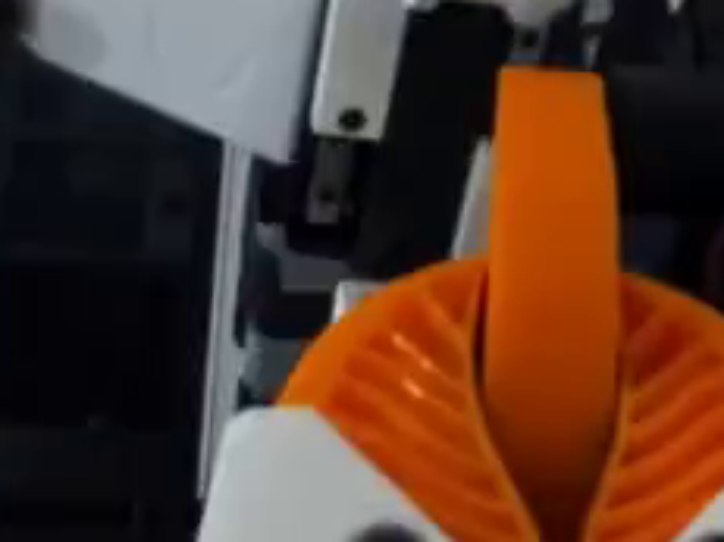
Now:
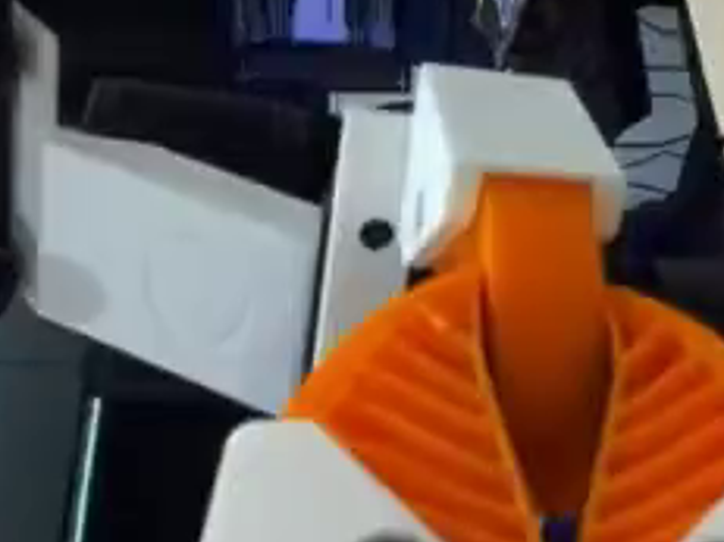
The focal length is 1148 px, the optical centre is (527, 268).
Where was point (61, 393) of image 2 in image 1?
out of view
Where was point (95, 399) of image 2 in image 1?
out of view
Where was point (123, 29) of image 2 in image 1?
out of view
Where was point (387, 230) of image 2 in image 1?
out of view
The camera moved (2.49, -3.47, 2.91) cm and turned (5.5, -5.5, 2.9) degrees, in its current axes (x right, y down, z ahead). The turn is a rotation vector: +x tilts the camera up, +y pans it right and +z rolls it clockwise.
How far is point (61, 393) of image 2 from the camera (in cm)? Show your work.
In image 1: out of view, so can't triangulate
Depth ~ 343.9 cm
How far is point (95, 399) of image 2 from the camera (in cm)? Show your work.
In image 1: out of view, so can't triangulate
Depth ~ 343.2 cm
